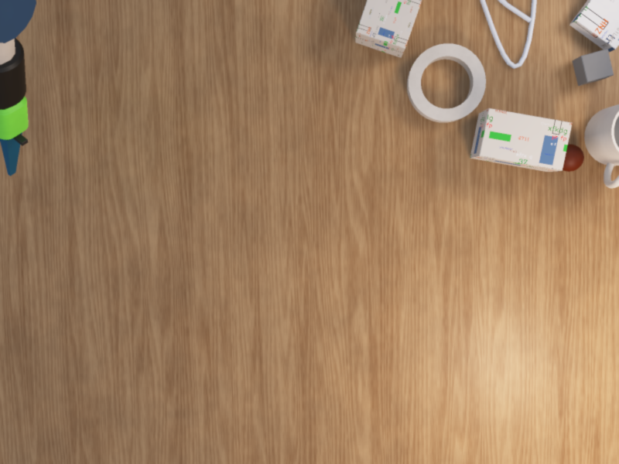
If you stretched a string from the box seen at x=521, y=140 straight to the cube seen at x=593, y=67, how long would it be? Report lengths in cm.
15.3 centimeters
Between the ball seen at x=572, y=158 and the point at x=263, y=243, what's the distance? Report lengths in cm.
47.1 centimeters
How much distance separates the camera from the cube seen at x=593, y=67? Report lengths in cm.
93.7 centimeters
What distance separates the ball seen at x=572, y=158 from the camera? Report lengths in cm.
94.6 centimeters
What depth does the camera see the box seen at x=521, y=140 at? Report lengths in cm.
91.9 centimeters
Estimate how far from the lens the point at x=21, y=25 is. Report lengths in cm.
66.4 centimeters
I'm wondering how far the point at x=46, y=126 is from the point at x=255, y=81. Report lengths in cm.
33.3 centimeters
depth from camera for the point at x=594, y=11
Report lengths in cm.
94.2 centimeters
